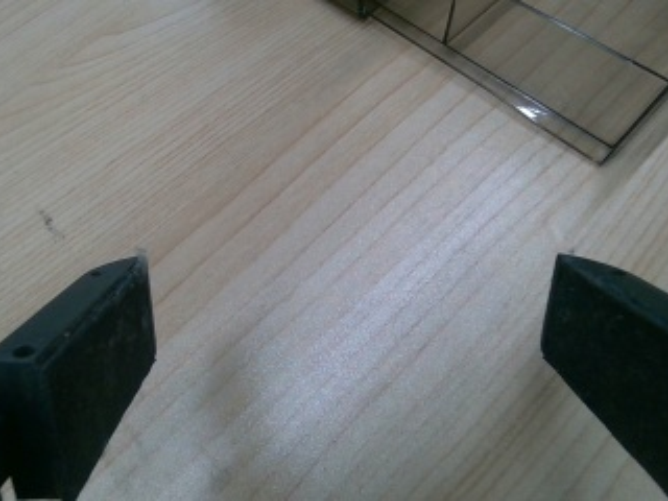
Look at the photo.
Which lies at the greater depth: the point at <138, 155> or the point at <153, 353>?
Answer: The point at <138, 155>
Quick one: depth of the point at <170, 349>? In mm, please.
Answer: 125 mm
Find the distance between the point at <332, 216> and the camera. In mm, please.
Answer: 139 mm
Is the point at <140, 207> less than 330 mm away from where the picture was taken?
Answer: Yep
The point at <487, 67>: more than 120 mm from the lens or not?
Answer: Yep
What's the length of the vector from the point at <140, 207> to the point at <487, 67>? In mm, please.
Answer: 127 mm
